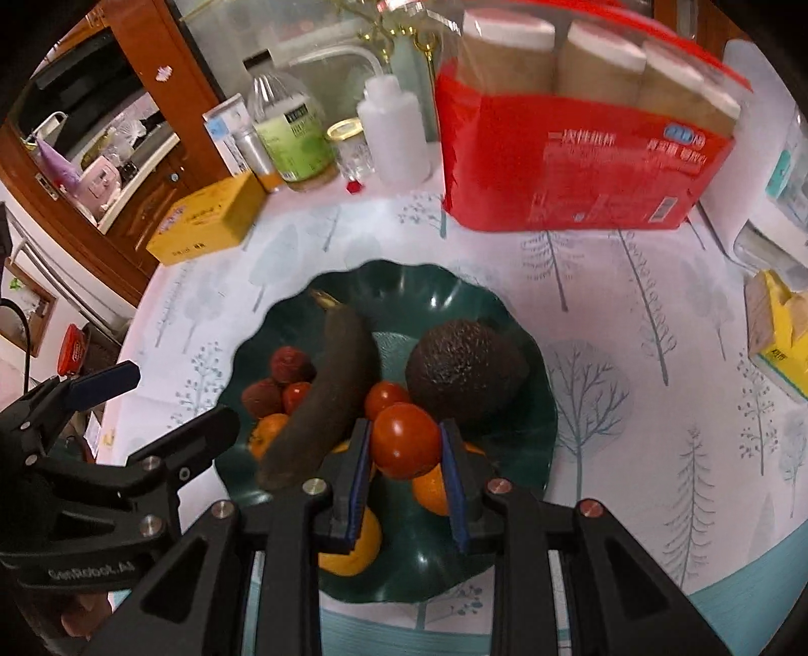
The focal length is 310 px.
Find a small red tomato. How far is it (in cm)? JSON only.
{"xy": [405, 438], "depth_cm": 10.6}
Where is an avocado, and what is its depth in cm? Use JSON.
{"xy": [464, 372], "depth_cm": 15.9}
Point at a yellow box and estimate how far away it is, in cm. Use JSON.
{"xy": [211, 219], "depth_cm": 29.3}
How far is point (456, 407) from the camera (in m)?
0.162
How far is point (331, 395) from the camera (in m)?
0.180
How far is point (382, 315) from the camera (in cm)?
23.3
